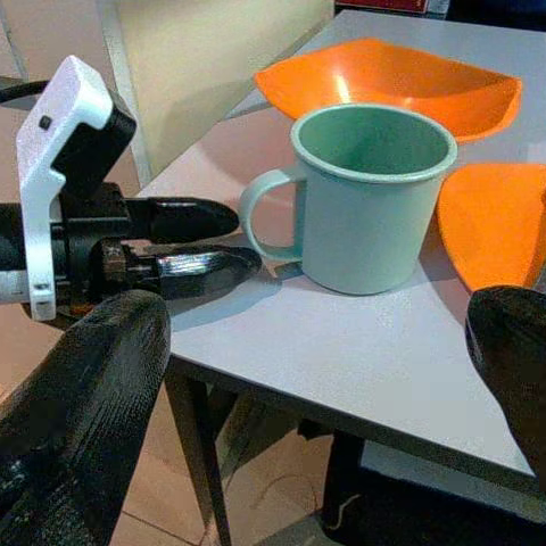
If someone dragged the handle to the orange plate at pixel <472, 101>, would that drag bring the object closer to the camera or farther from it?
farther

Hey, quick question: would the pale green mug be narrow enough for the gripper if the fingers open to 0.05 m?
no

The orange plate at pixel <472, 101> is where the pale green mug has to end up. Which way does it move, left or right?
right

